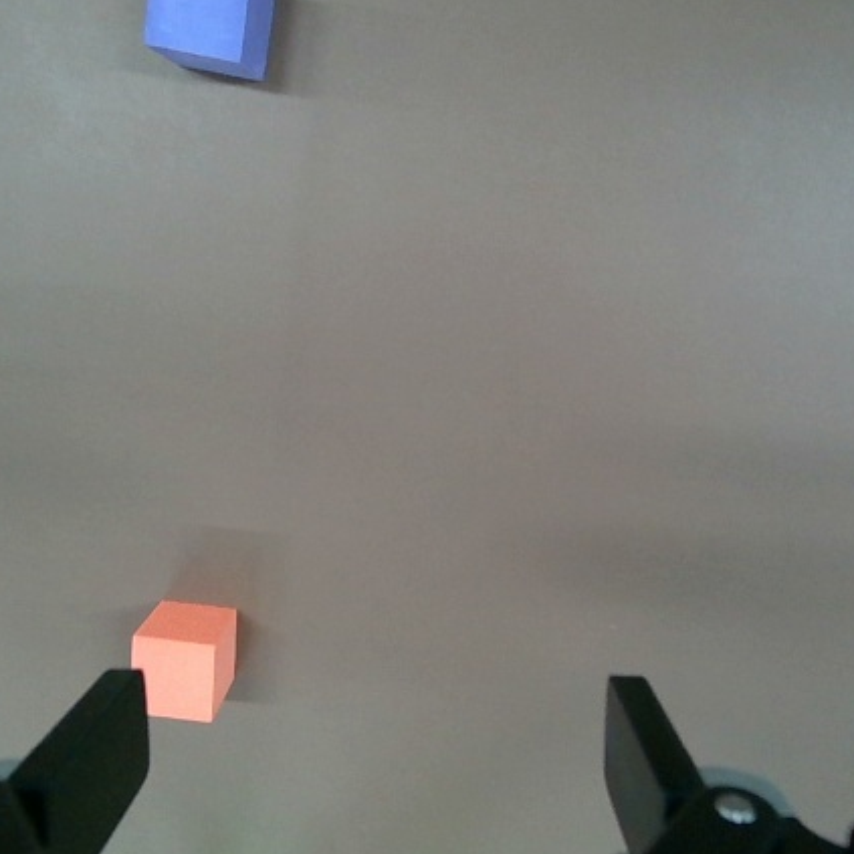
How wide do my fingers need to spread to hold the orange block located at column 184, row 659? 7.6 centimeters.
Estimate the distance between the camera and the purple block located at column 210, row 9. 46.5 centimeters.
Range to the orange block located at column 184, row 659? 55.7 centimeters.
